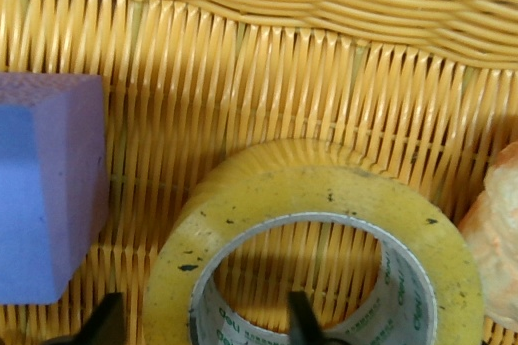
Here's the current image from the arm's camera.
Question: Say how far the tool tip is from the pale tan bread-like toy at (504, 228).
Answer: Approx. 11.5 cm

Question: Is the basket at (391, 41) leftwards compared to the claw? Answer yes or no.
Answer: No

